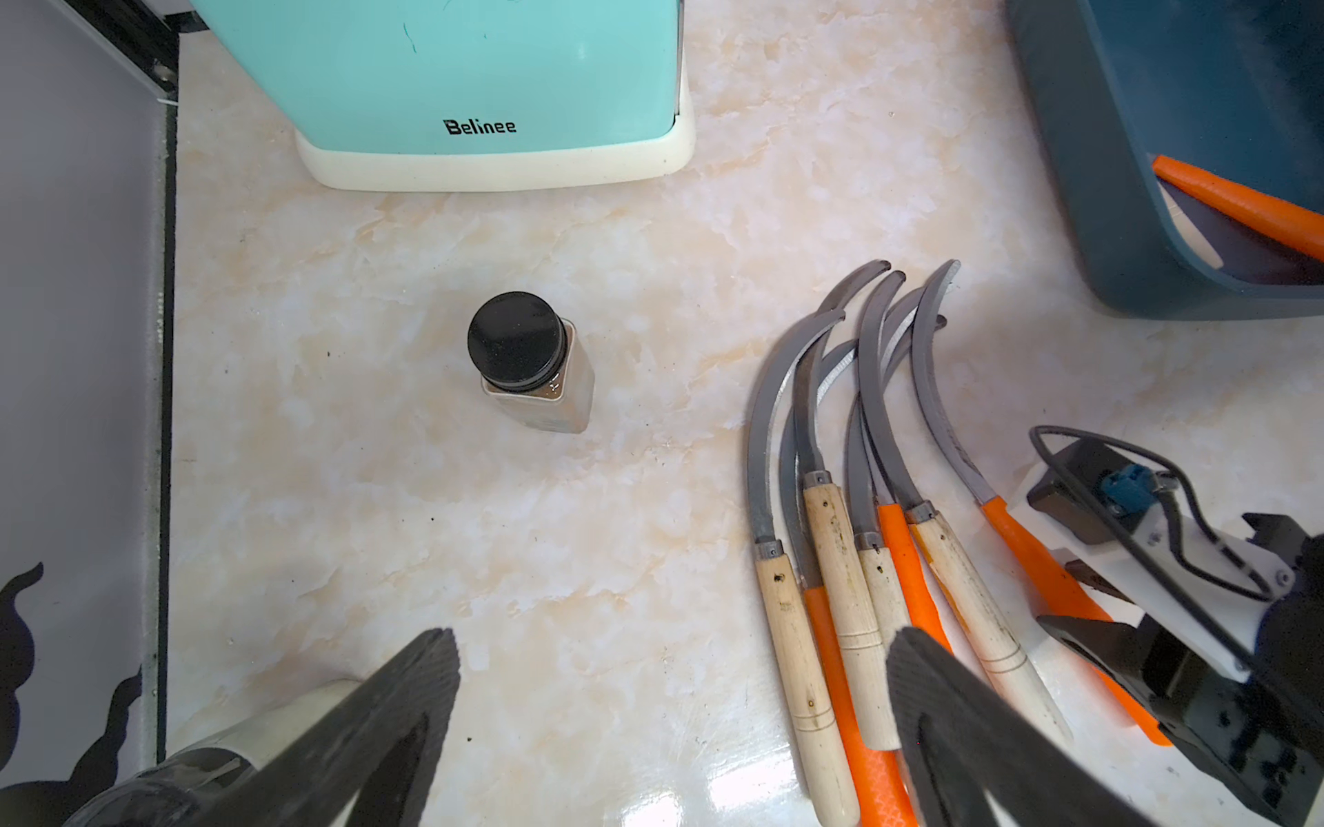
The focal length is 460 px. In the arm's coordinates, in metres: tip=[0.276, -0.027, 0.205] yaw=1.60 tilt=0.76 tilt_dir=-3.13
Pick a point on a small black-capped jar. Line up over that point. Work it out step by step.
Small black-capped jar: pixel (529, 359)
Where the gripper would land: (663, 583)
Error right in the image ≈ -0.059 m
Error up in the image ≈ 0.096 m
Image right, in the arm's axes = (cos(yaw), sin(yaw)) = (cos(1.60), sin(1.60)) = (-0.029, 1.000)
Image up, in the arm's axes = (-sin(yaw), cos(yaw)) = (-1.000, -0.029)
Move = error right × image right + error up × image up = -0.059 × (-0.029, 1.000) + 0.096 × (-1.000, -0.029) = (-0.094, -0.062) m
Goal = tip + move = (0.276, -0.027) + (-0.094, -0.062) = (0.182, -0.089) m
Distance to move = √((-0.094)² + (-0.062)²) = 0.113 m
Lined up before the move (within 0.02 m)? 0.113 ≥ 0.02, so no
